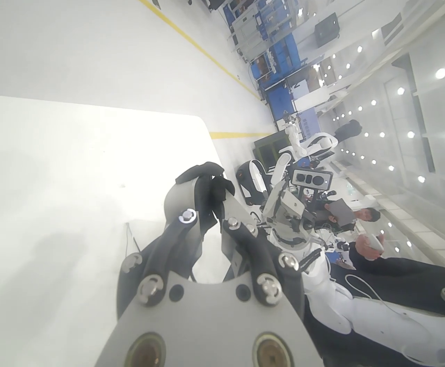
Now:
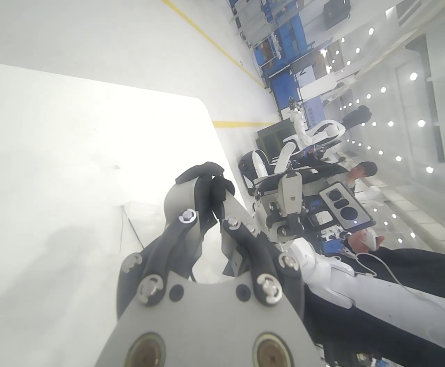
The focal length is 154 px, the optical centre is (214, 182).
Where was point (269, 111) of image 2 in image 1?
[265, 122]
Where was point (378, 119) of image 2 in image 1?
[370, 130]
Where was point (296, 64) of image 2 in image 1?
[290, 78]
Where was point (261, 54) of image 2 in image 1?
[257, 68]
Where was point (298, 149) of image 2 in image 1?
[293, 160]
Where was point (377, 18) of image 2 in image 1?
[364, 38]
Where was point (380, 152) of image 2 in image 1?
[373, 161]
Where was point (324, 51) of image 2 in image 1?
[317, 66]
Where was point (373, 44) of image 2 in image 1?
[362, 61]
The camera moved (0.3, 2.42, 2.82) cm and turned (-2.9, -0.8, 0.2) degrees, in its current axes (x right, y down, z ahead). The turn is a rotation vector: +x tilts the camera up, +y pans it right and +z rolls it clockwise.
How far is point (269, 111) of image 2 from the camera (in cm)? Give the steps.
In image 1: (265, 122)
Lens distortion: small
With the camera's turn undone = (265, 122) rotated by (2.9, 0.8, -0.2) degrees = (268, 112)
Disparity in x = 268 - 269 = -1 px, too small to triangulate
Estimated depth ~ 535.4 cm
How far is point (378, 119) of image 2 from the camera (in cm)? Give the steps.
In image 1: (370, 130)
Lens distortion: small
With the camera's turn undone = (370, 130) rotated by (2.9, 0.8, -0.2) degrees = (377, 120)
Disparity in x = 377 - 378 = -1 px, too small to triangulate
Estimated depth ~ 579.0 cm
